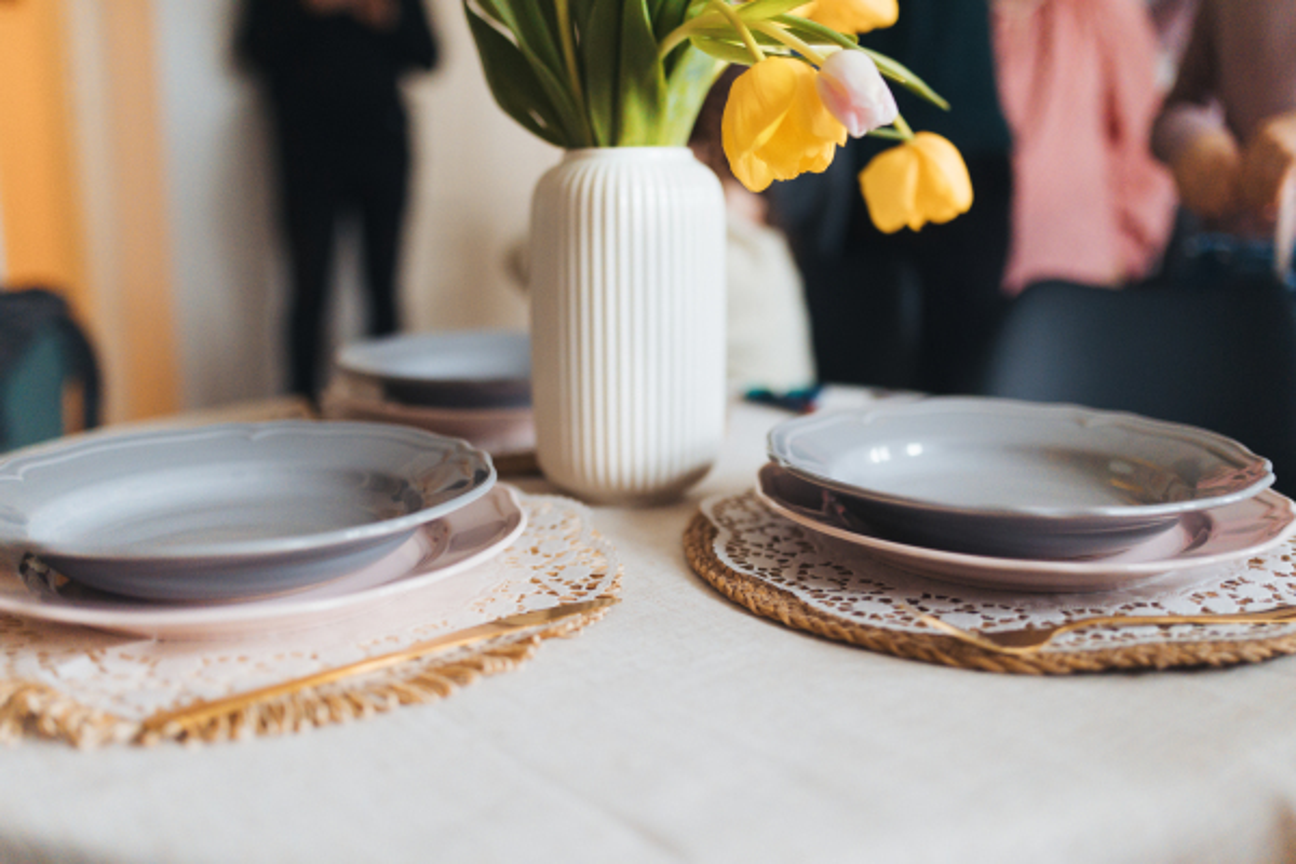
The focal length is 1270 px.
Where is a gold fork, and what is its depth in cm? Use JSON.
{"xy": [370, 666], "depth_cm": 53.4}
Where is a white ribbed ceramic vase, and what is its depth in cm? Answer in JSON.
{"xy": [627, 320], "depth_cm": 74.3}
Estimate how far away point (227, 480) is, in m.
0.687
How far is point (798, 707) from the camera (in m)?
0.519
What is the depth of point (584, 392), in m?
0.753
